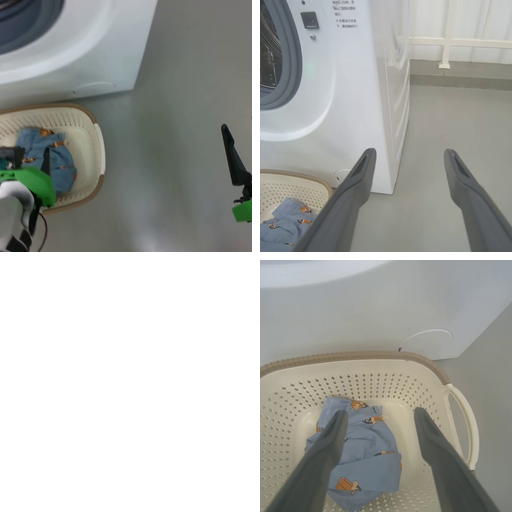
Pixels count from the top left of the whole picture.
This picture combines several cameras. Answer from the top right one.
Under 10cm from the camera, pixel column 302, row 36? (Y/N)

N

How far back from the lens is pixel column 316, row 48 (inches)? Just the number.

10.4

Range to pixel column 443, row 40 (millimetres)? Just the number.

861

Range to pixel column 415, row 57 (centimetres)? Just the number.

102.1

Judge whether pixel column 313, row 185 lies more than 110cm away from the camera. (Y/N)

N

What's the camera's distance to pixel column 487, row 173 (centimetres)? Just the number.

50.0

